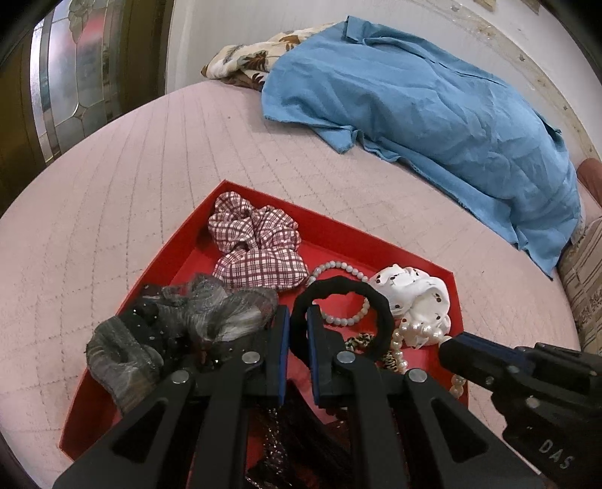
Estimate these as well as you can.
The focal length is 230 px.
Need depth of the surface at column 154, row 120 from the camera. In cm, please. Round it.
about 32 cm
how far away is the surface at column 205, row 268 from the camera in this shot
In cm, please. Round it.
about 16 cm
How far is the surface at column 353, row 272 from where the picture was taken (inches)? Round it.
about 8 in
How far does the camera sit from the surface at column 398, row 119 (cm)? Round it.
about 37 cm
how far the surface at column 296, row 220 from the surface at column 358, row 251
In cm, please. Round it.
about 6 cm
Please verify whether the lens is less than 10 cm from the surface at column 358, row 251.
no
